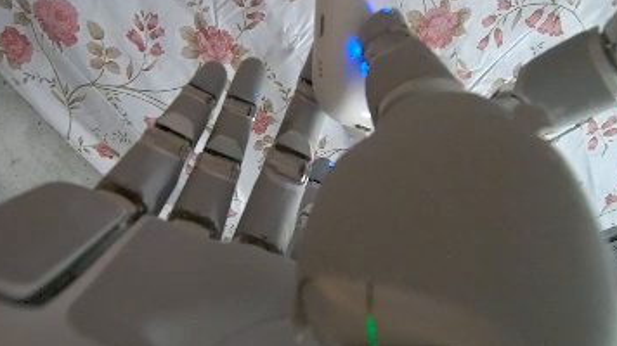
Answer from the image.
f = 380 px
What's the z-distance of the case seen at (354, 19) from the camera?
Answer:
0.127 m
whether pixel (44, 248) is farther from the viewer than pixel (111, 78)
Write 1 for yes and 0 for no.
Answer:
0
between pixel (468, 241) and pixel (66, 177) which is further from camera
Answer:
pixel (66, 177)
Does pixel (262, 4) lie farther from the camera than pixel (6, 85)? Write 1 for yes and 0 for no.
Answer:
0
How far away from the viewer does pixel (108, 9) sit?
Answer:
0.505 m
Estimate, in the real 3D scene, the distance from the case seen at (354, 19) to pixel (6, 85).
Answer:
0.785 m
